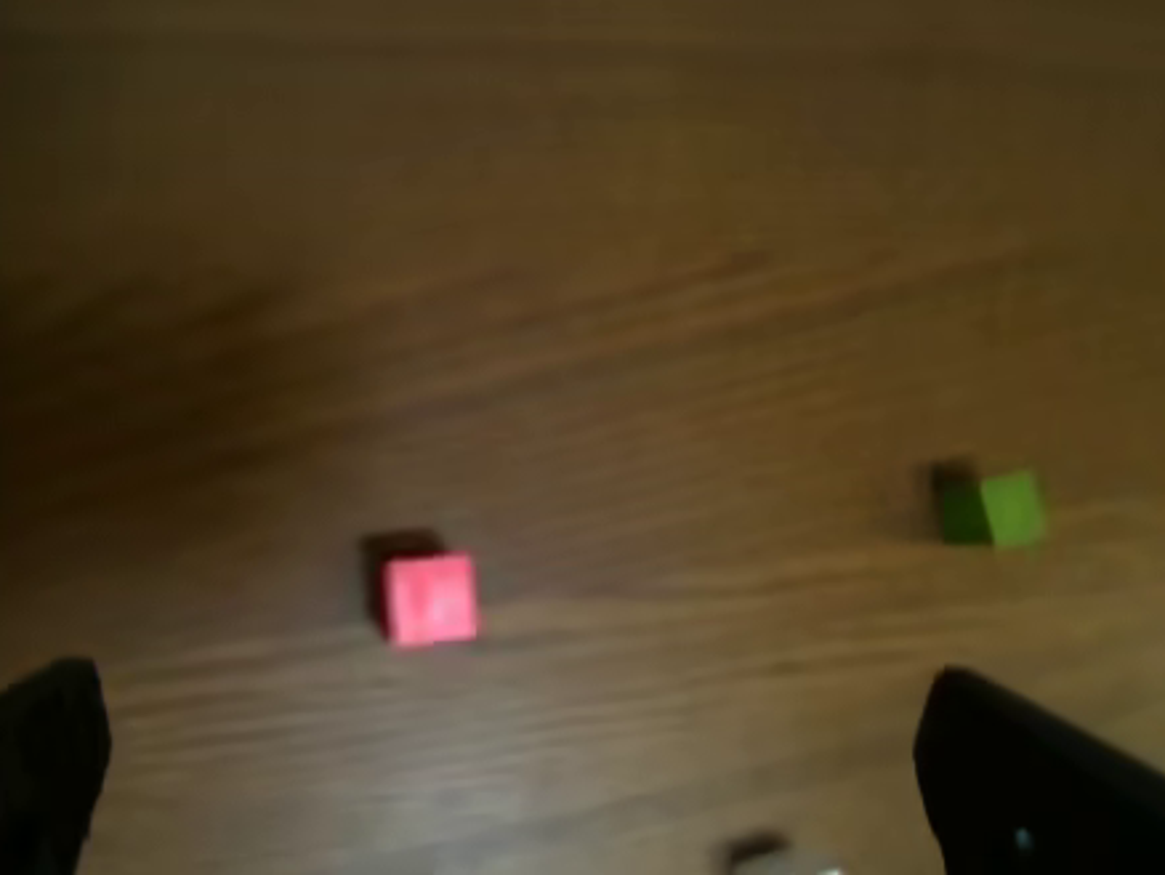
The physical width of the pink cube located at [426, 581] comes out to 1.1 inches.
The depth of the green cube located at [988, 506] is 13.1 inches.
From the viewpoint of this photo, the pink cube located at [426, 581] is 10.6 inches away.
